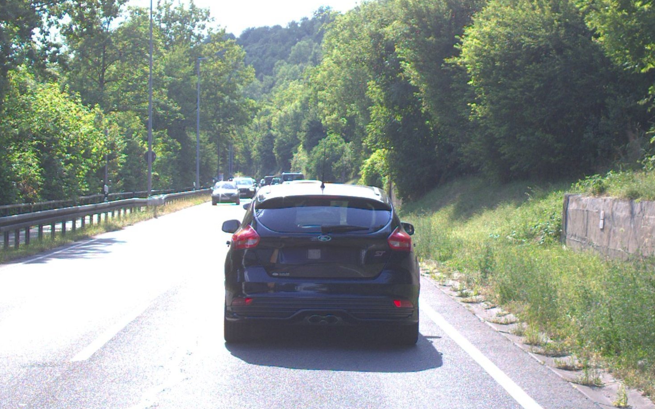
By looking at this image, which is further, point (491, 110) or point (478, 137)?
point (478, 137)

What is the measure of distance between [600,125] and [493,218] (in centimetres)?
477

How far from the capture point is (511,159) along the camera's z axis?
4490cm

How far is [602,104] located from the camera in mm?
36120

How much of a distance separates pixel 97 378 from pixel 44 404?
133 centimetres

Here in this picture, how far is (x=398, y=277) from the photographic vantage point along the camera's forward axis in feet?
43.6

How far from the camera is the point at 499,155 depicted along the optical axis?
45.5 meters

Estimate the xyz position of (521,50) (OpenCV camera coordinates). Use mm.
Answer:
(4891, -3854, 38783)

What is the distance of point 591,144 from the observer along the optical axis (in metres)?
38.4

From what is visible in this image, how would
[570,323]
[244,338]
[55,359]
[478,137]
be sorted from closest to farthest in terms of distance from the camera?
1. [55,359]
2. [244,338]
3. [570,323]
4. [478,137]

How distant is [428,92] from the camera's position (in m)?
55.3

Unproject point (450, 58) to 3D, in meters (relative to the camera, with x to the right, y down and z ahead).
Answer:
(3.71, -4.40, 46.60)

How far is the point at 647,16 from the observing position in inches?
1172

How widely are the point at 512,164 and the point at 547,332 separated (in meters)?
30.4

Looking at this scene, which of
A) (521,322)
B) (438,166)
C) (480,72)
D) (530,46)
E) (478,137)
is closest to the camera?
(521,322)

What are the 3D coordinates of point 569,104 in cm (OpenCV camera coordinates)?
(592, -242, 3756)

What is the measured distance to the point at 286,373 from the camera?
11.8 m

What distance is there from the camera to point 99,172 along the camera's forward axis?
6514 cm

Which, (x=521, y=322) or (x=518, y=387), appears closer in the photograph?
(x=518, y=387)

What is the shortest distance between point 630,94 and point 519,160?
1077 centimetres

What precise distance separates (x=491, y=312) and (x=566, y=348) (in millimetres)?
4464

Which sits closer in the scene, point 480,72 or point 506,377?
point 506,377

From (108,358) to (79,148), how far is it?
51.9m
